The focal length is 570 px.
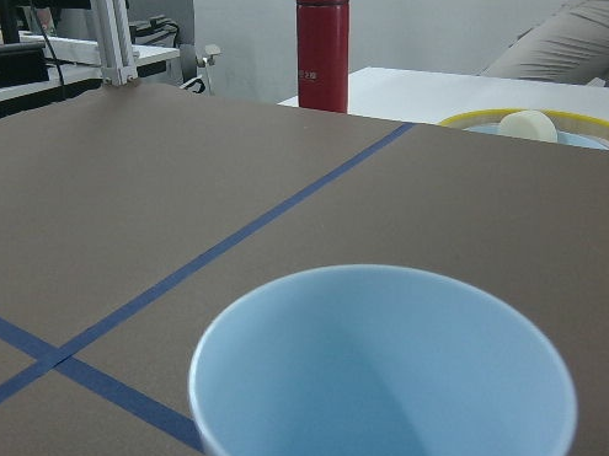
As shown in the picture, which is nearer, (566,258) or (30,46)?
(566,258)

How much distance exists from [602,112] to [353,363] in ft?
3.012

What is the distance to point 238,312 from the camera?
0.447 ft

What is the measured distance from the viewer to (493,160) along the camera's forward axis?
46.3 centimetres

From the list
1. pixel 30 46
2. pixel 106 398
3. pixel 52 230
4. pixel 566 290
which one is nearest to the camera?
pixel 106 398

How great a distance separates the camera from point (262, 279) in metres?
0.314

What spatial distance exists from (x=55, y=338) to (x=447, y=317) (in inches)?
7.94

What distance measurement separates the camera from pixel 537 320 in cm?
27.6

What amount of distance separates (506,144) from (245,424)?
41.4cm

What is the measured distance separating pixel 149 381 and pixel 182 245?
0.404 ft

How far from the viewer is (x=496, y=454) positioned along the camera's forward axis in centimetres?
14.2

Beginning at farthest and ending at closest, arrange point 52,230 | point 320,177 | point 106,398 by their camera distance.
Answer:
point 320,177, point 52,230, point 106,398

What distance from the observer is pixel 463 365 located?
14.7 centimetres

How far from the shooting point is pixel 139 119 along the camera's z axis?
1.978 feet

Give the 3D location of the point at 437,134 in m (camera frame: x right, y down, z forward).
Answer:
(0.120, -0.085, 0.523)

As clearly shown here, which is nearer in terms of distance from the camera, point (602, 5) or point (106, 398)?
point (106, 398)

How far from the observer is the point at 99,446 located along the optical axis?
212mm

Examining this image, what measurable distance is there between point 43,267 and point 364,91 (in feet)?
2.790

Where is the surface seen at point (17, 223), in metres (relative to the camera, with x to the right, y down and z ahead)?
(-0.197, -0.003, 0.386)

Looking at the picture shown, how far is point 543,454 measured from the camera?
0.121 metres

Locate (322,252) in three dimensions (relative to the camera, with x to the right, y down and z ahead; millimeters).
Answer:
(11, 15, 339)

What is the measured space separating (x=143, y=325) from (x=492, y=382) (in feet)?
0.614

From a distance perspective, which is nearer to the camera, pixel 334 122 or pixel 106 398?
pixel 106 398
